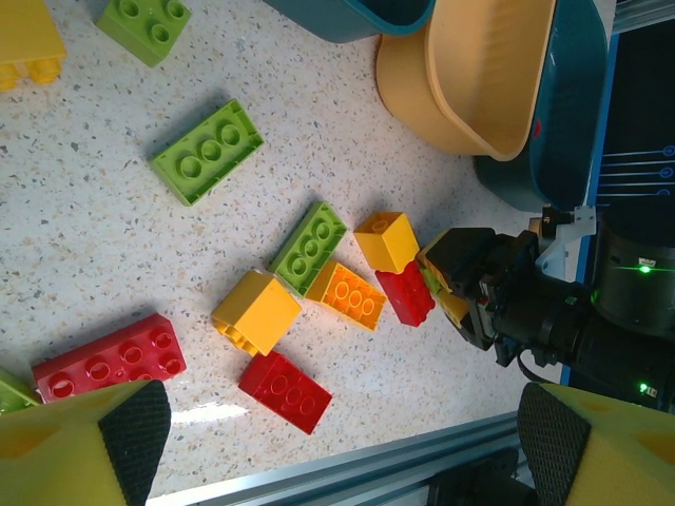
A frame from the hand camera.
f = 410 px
To place the square yellow brick located at column 256, row 313 at the green brick located at column 193, row 166, would a person move it down or up in the picture?
Answer:
up
Which way should someone move the green brick located at column 193, row 166 so it appears centred left-to-right in the photo, with the camera unchanged?
Answer:
right
Is the green square located at column 299, row 264 at a distance of at most 90 millimeters from the gripper's fingertips, in a straight line? Answer yes or no.
Answer:
no
Would the gripper need to travel left to come in line with the square yellow brick located at column 256, row 313, which stays still? Answer yes or no.
Answer:
yes
